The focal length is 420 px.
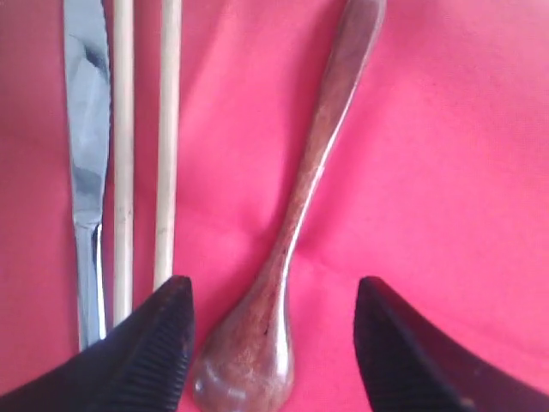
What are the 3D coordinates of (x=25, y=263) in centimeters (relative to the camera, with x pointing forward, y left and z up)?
(17.3, 10.0, -3.0)

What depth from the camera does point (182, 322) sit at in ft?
0.340

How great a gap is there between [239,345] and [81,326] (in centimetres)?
6.6

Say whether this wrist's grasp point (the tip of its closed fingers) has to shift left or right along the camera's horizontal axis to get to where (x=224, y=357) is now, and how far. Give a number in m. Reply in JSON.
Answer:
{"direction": "left", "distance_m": 0.020}

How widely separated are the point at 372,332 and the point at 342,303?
0.238 feet

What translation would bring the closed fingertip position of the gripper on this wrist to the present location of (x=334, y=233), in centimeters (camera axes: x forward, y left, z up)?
(5.1, -2.3, 1.6)

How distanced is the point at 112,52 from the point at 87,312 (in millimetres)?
104

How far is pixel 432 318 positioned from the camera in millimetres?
175

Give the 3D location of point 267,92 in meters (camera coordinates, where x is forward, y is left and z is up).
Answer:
(0.166, 0.002, 0.038)

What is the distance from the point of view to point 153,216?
0.560 feet

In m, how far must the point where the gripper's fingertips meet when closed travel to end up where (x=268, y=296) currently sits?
0.047

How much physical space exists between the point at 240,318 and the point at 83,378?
102 millimetres

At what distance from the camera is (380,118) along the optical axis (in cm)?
16.6

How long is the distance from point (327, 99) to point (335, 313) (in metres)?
0.087

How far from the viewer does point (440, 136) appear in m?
0.167

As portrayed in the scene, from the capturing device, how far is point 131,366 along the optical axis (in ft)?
0.240

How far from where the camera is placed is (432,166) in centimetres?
16.8

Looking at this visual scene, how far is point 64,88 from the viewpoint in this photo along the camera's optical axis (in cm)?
16.7

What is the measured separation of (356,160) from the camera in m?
0.168

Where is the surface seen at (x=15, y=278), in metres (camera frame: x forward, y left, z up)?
(0.173, 0.105, -0.036)

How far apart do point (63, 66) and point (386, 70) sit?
0.411 feet

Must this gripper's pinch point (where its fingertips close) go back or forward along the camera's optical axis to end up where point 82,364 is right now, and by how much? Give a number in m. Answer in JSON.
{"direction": "back", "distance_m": 0.046}
